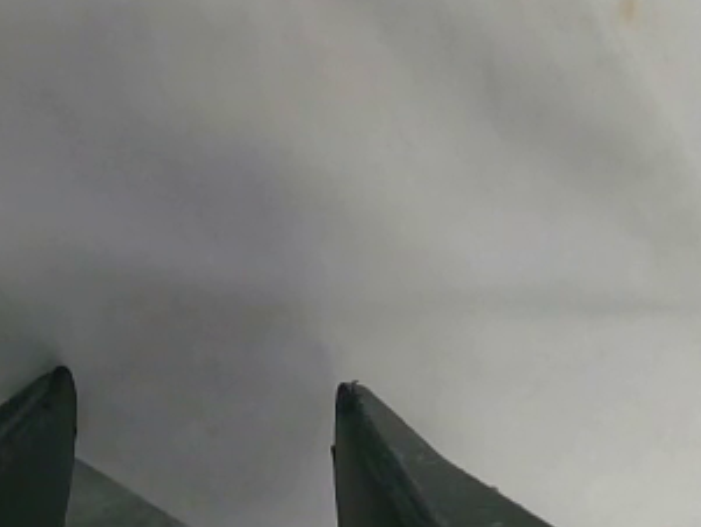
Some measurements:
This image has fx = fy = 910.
Which is nearest the camera out of the surface at (394, 61) and the surface at (10, 50)? -> The surface at (10, 50).
What's the z-distance of the surface at (429, 66) from the camera (cm)? -> 15.4 centimetres.
The surface at (31, 390) vs the surface at (483, 12): is the first one farther from the camera? Yes or no? -> No.
distance from camera to the surface at (222, 346) (cm)? -> 15.8 centimetres.
how far away is the surface at (429, 66) from the surface at (222, 346)
Answer in cm. -> 5.9 centimetres.
